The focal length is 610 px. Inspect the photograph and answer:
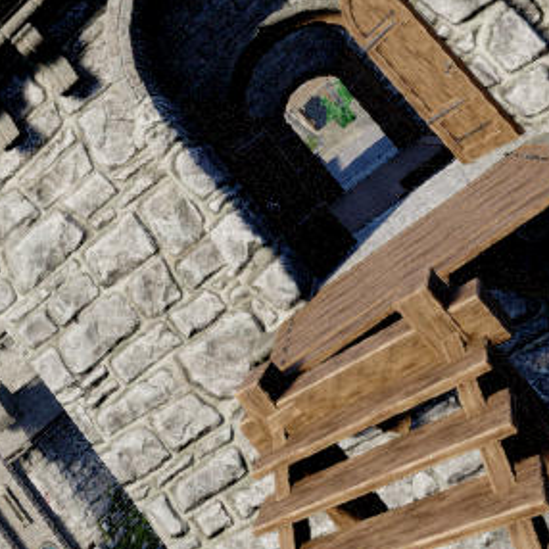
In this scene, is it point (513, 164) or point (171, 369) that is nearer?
point (513, 164)

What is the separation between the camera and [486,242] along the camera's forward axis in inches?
186

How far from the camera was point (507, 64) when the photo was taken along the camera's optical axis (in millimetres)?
6228

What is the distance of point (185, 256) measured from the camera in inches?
281

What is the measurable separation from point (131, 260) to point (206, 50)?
9.45ft

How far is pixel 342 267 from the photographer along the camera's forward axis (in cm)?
729

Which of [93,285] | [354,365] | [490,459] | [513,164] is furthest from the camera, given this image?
[93,285]

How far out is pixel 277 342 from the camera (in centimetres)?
627

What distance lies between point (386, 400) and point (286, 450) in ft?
2.68

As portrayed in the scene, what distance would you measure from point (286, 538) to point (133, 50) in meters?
5.09

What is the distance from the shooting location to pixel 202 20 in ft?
24.8

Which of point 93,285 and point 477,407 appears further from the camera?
point 93,285

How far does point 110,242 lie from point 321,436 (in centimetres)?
391

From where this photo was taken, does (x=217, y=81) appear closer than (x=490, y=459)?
No

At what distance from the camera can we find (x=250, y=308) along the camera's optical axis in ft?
23.6

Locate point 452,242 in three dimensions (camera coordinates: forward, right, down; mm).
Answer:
(5238, 1349, -286)

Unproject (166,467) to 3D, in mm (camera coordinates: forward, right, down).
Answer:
(7736, -1382, 2318)

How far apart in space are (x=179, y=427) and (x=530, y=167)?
15.5 ft

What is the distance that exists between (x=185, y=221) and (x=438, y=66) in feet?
10.8

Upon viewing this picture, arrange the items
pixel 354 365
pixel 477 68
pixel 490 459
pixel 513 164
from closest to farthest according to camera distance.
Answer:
pixel 490 459
pixel 354 365
pixel 513 164
pixel 477 68

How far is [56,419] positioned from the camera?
35051 mm

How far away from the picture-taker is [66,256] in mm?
7261

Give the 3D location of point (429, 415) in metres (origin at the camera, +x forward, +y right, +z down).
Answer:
(7.29, 1.56, 1.46)
